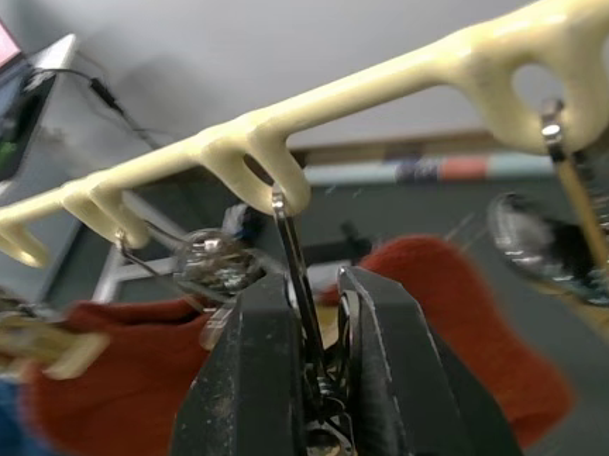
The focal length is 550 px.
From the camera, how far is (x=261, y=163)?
0.10 m

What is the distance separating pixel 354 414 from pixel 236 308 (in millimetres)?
23

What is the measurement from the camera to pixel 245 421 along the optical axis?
0.206 ft

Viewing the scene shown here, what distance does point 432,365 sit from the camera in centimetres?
7.2

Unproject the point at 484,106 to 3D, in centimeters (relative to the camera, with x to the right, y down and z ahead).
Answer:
(2.9, -1.9, 9.0)

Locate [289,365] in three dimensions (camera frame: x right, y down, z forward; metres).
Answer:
(-0.002, 0.018, 0.070)

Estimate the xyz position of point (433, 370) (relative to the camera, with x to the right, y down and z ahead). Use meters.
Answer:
(0.016, 0.018, 0.071)

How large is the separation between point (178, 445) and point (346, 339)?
33mm

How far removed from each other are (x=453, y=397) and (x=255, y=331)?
0.03 m

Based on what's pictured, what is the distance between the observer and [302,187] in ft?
0.34

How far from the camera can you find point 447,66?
0.08m

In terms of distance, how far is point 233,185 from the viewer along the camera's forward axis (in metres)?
0.11

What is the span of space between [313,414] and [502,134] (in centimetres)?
5.5

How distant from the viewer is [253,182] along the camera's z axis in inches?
4.12

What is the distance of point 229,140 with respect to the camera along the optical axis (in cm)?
10.2

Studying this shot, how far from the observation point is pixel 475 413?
0.219ft
